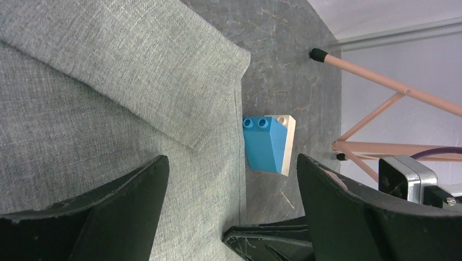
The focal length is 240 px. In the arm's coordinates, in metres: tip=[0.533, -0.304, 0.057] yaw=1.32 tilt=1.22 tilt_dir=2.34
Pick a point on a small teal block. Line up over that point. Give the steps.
Small teal block: at (265, 132)
Where the gripper would land: (186, 158)
Offset right in the picture ≈ 0.074 m
Offset up in the picture ≈ 0.020 m
Picture right, in the arm's axes = (cos(yaw), sin(yaw)) = (cos(1.32), sin(1.32)) = (0.248, 0.969)
Picture up, in the arm's axes = (-sin(yaw), cos(yaw)) = (-0.969, 0.248)
Move = offset right · picture right + offset up · picture up = 0.074 · (0.248, 0.969) + 0.020 · (-0.969, 0.248) = (-0.001, 0.077) m
Goal = tip + move = (0.533, -0.304) + (-0.001, 0.077) = (0.532, -0.227) m
Distance to move = √((-0.001)² + 0.077²) = 0.077 m
Lined up before the move (within 0.02 m)? 0.077 ≥ 0.02, so no
